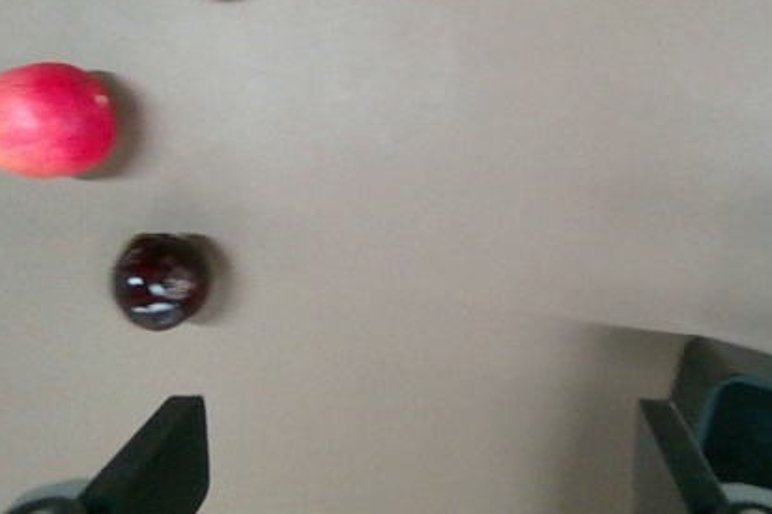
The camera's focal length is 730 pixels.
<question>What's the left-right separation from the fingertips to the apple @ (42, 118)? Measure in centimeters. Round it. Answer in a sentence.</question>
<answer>Measured sideways from the fingers, the position of the apple @ (42, 118) is 25 cm to the left.</answer>
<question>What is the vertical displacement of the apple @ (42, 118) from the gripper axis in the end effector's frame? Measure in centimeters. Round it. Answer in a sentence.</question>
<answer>In the wrist camera image, the vertical offset of the apple @ (42, 118) from the gripper's pointing line is 6 cm up.</answer>
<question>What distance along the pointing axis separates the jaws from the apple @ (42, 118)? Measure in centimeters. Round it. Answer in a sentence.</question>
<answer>The approach-axis offset between the TCP and the apple @ (42, 118) is 28 cm.</answer>
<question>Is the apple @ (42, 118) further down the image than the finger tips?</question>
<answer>No.</answer>
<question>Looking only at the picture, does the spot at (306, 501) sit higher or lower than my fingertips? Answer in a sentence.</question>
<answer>The spot at (306, 501) is lower in the picture.</answer>
